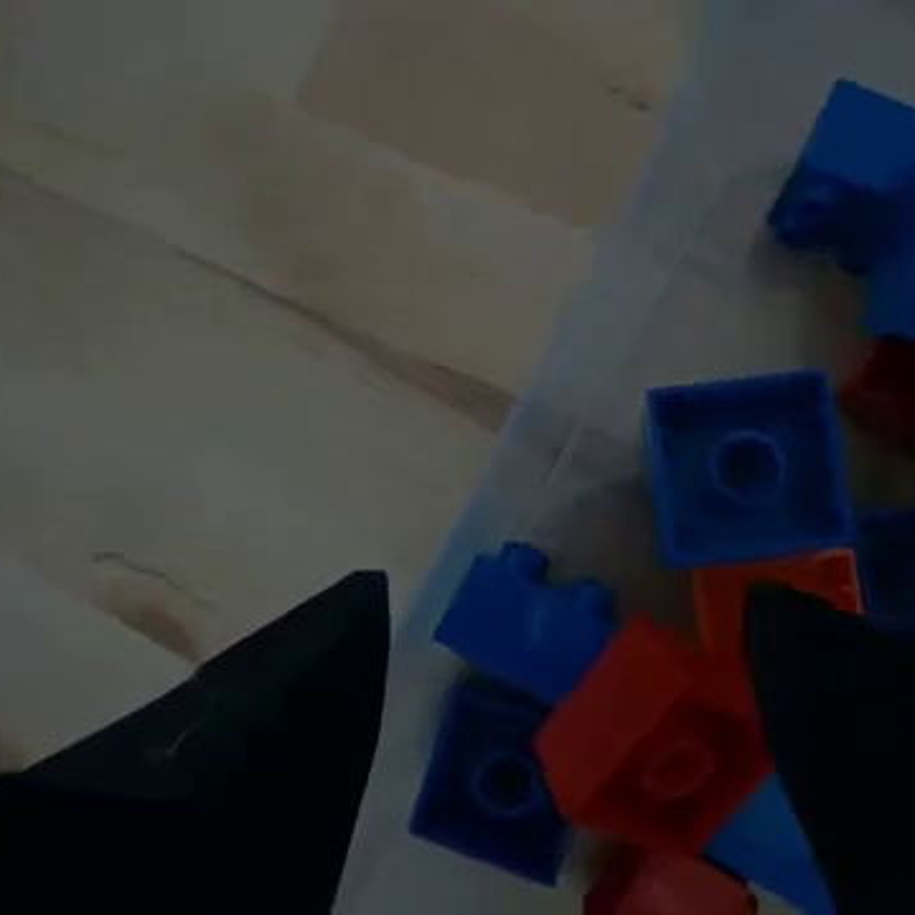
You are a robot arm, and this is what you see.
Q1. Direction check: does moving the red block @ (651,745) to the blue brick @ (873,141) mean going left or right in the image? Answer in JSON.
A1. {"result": "right"}

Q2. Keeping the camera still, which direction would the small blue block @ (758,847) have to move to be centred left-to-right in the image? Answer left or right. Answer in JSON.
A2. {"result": "left"}

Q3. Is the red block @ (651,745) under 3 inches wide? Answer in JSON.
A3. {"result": true}

